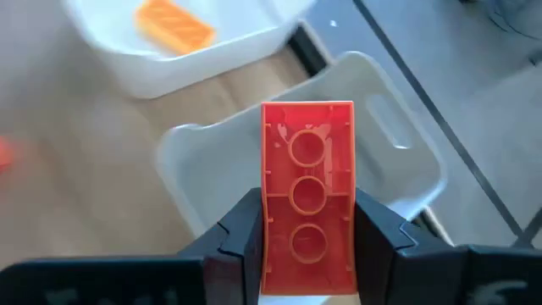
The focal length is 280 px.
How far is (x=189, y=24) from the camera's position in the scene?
274mm

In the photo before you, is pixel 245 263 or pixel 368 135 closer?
pixel 245 263

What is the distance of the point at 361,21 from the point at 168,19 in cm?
150.6

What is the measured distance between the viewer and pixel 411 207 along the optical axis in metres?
0.214

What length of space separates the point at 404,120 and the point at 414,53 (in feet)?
5.146

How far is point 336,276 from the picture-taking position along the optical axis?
0.086 metres

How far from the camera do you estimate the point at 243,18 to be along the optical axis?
0.993 feet

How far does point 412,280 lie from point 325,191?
3.7cm

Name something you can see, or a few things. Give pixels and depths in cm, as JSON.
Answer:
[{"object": "orange-red block", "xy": [307, 199], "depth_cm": 8.8}, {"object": "grey bin", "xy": [220, 169], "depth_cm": 24.8}]

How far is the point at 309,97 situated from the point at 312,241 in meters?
0.206

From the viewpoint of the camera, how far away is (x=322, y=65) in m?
0.313

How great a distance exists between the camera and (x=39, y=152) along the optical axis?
0.680 ft

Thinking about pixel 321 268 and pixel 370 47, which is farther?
pixel 370 47

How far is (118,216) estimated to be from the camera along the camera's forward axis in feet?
0.695

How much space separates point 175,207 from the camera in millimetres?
227

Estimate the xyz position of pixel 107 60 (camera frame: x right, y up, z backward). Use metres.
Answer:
(-0.127, 0.069, -0.204)

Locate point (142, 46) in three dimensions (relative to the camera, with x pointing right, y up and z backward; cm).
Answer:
(-12.6, 10.1, -25.7)

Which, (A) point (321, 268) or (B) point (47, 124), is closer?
(A) point (321, 268)
